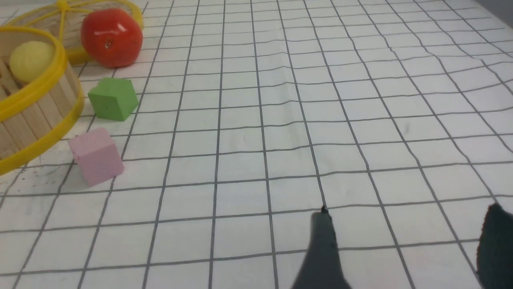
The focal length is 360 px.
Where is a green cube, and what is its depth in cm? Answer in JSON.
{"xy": [113, 98], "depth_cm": 40.1}
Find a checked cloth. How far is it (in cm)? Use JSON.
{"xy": [320, 100], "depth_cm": 44.0}
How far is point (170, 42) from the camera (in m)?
0.567
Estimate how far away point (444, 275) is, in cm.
27.2
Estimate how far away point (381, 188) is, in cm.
33.6
